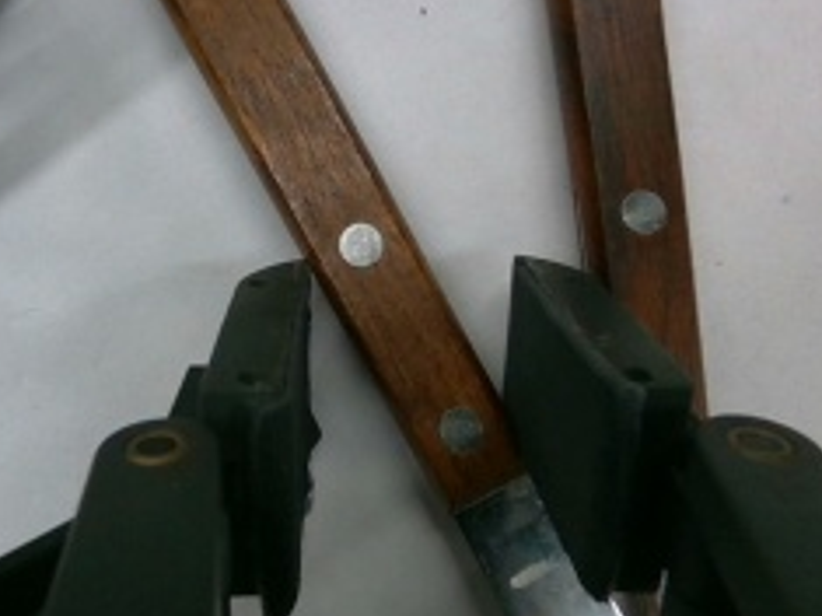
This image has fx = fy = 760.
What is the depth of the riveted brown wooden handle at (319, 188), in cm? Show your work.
True size ≈ 1.4 cm
Edge pixels: (280, 210), (369, 161)
Size in the image = √((369 - 280)² + (210 - 161)²) = 102 px
Distance from the camera = focal length · true size / size in the image = 760 · 1.4 / 102 = 10.4 cm
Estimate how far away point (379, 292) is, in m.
0.100
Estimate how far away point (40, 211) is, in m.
0.112
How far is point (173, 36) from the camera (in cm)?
11.4
